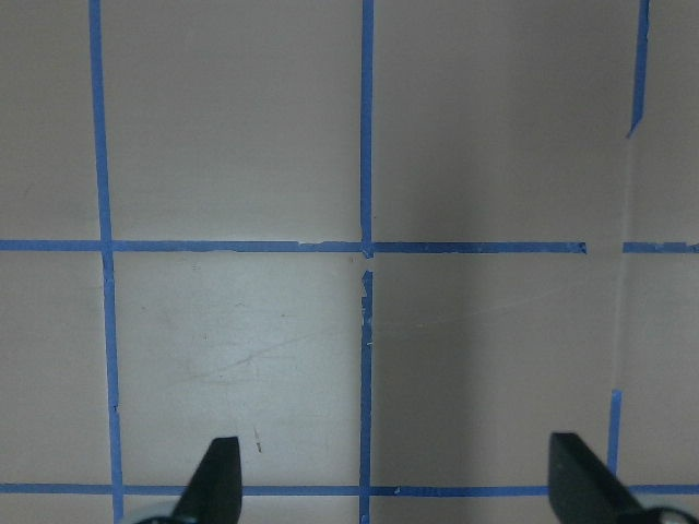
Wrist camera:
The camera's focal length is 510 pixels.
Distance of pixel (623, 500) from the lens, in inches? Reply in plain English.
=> From the lens, pixel (623, 500) is about 4.3in away.
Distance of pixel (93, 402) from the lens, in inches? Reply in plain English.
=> From the lens, pixel (93, 402) is about 19.0in away.
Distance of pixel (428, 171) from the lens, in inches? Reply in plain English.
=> From the lens, pixel (428, 171) is about 18.1in away.
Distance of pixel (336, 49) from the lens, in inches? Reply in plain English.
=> From the lens, pixel (336, 49) is about 17.6in away.
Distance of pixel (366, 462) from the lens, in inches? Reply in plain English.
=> From the lens, pixel (366, 462) is about 19.4in away.
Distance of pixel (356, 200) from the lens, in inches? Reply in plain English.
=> From the lens, pixel (356, 200) is about 18.2in away.
